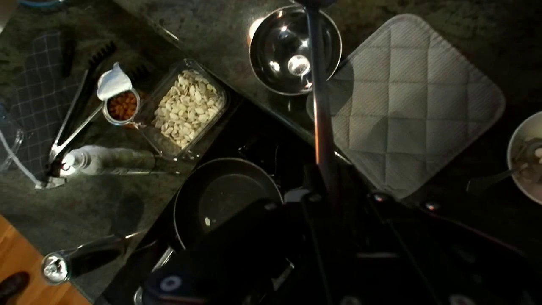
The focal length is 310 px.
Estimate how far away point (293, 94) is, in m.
0.403
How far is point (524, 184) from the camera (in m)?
0.384
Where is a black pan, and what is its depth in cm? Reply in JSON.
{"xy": [228, 183], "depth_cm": 58.5}
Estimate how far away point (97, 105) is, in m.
0.704
